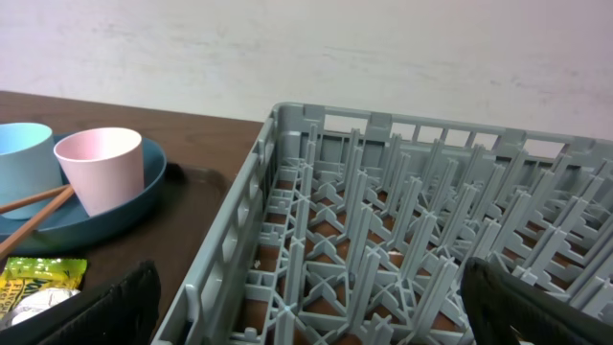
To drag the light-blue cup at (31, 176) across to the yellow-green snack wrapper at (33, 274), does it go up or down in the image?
down

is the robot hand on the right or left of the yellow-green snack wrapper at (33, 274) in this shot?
right

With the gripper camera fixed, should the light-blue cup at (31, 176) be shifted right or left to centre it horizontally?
right

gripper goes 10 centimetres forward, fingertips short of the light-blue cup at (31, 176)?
yes

